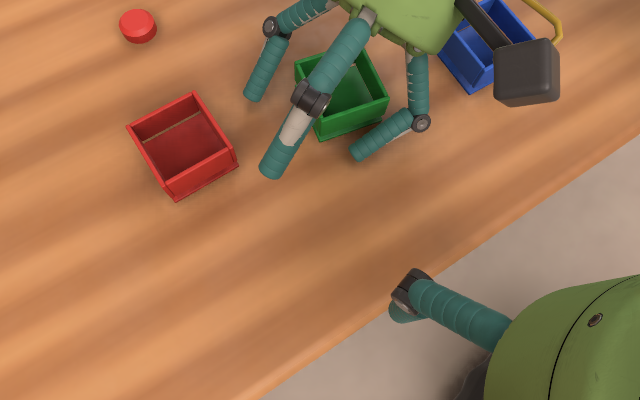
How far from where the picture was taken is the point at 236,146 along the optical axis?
30.9 cm

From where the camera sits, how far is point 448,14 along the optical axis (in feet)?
0.713

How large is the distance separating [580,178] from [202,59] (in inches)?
45.07

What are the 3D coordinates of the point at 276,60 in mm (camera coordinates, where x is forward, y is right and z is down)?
(294, -29, -94)

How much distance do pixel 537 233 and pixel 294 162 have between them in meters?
0.991

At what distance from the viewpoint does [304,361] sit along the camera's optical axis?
269 millimetres

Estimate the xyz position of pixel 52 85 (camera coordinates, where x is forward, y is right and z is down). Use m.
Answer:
(0.318, -0.195, -0.083)

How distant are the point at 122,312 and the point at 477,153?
0.262 metres

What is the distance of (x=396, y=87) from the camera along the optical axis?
1.084 ft

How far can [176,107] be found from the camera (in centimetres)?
28.7

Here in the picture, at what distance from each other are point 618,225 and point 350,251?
1125mm

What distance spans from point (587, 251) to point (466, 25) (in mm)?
985

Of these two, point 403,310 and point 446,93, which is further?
point 446,93

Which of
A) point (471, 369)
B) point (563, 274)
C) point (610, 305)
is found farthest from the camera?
point (563, 274)

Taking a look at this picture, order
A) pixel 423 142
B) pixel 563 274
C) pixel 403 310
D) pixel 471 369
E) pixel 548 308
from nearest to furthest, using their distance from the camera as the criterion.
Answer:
pixel 548 308, pixel 403 310, pixel 423 142, pixel 471 369, pixel 563 274

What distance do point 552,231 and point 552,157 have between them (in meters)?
0.908

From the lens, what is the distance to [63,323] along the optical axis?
0.876 feet

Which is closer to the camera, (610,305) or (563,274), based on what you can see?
(610,305)

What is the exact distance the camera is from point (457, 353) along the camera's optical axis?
100.9 centimetres

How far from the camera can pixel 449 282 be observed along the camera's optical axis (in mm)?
1060

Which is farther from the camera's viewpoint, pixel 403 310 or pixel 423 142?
pixel 423 142

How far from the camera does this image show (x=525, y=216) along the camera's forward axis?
1.123 m

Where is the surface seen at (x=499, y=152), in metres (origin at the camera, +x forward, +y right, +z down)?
(0.317, 0.130, -0.035)
